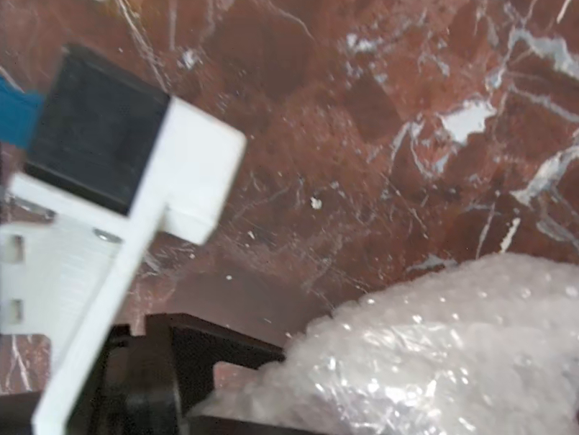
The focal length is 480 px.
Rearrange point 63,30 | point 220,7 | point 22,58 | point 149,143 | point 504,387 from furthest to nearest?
point 22,58
point 63,30
point 220,7
point 149,143
point 504,387

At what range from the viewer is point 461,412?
0.105 metres

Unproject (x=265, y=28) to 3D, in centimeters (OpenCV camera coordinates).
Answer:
(-1.1, -9.0, 27.6)

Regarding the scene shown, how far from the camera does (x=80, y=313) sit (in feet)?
0.434

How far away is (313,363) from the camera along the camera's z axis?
0.422 ft

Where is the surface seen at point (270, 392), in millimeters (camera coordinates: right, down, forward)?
(-5, 47, 136)

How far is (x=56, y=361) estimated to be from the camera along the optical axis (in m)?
0.132

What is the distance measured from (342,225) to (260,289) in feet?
0.184

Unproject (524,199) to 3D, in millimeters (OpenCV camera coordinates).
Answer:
(93, -6, 184)

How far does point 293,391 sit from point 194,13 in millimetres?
241

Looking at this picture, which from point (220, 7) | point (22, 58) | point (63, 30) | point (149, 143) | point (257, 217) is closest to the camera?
point (149, 143)

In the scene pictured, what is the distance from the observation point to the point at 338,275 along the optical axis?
0.228m

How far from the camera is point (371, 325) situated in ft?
0.411

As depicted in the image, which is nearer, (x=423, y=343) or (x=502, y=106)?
(x=423, y=343)

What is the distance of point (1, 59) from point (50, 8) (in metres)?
0.071

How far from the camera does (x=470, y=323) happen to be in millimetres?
112

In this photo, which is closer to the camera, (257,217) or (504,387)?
(504,387)

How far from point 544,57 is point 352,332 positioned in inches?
5.26

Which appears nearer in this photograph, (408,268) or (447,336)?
(447,336)

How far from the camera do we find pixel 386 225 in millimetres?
217

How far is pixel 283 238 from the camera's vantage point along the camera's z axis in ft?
0.821

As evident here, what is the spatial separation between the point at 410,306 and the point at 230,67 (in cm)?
19.8

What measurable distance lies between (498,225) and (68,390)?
0.157 meters
